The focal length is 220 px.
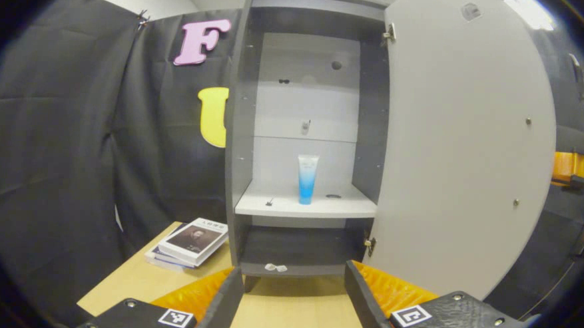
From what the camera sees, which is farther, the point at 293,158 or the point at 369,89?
the point at 293,158

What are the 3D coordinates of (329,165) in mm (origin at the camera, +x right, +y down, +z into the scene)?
(140, 6, 785)

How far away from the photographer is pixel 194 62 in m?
0.946

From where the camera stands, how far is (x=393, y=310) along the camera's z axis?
0.240 ft

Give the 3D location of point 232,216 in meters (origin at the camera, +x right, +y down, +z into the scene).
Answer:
(-0.142, 0.143, 0.482)

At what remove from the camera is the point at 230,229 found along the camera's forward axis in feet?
1.602

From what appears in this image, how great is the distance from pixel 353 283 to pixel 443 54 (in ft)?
1.278

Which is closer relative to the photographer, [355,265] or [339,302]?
[355,265]

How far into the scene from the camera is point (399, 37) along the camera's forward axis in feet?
1.219

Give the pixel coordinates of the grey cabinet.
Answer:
(240, 122)

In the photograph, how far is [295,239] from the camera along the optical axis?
0.718m

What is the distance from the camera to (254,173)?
78.9 cm

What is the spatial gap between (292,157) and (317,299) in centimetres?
57.4

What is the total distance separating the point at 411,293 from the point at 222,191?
102.4cm

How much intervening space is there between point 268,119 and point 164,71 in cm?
75.7

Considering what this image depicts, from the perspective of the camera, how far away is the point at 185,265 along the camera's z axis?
61.0 centimetres

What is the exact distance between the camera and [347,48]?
0.710 meters
